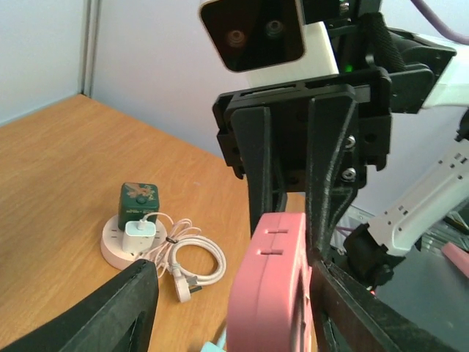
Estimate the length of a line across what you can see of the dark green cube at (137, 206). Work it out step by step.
Real size ≈ 5.8 cm
Edge pixels: (119, 206), (159, 206)
Size in pixels = 159 − 119 = 40 px
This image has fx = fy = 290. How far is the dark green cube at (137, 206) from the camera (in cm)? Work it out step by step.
Distance from the camera = focal length × real size ÷ size in pixels = 290 × 5.8 ÷ 40 = 42.0 cm
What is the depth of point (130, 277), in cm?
7.8
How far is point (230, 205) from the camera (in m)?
0.643
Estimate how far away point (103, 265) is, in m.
0.430
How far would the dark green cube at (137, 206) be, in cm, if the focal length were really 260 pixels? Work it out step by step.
Distance from the camera = focal length × real size ÷ size in pixels = 260 × 5.8 ÷ 40 = 37.7 cm
